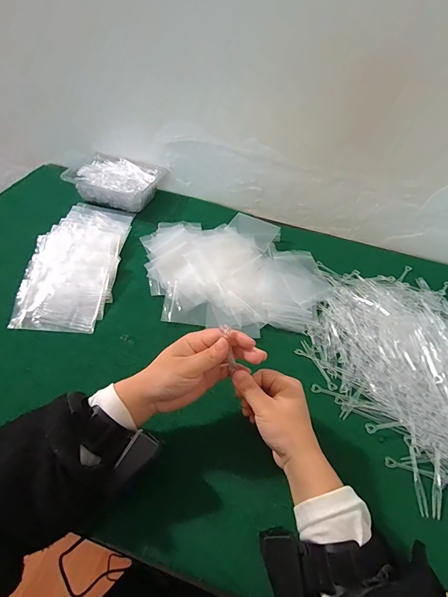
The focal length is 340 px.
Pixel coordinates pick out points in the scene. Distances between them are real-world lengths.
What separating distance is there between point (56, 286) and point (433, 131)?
64.2 centimetres

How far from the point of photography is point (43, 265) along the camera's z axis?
20.77 inches

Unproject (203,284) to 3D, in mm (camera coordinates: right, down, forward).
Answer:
(-34, -22, 549)

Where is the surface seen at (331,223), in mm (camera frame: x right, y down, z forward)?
(214, -146, 683)

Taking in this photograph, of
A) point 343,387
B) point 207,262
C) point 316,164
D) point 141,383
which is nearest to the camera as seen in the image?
point 141,383

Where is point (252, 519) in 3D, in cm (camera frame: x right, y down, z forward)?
(2.9, 23.1, 33.5)

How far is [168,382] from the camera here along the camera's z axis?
1.087ft

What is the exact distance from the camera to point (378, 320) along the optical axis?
0.508 m

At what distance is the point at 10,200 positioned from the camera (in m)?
0.669

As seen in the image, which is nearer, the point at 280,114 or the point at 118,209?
the point at 280,114

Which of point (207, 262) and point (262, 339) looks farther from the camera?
point (207, 262)

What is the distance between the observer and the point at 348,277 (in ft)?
1.961

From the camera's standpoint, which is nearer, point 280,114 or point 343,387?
point 343,387

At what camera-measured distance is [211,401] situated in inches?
16.61

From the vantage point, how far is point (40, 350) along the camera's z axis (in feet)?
1.497

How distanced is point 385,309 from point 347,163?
0.275m

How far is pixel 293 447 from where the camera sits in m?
0.316

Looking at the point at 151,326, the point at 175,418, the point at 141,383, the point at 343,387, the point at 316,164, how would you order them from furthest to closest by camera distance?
the point at 316,164 → the point at 151,326 → the point at 343,387 → the point at 175,418 → the point at 141,383

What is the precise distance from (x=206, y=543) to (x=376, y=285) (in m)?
0.465

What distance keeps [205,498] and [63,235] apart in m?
0.474

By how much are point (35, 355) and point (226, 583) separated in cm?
35.5

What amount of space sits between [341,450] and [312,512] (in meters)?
0.121

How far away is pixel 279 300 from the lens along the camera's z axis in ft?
1.770
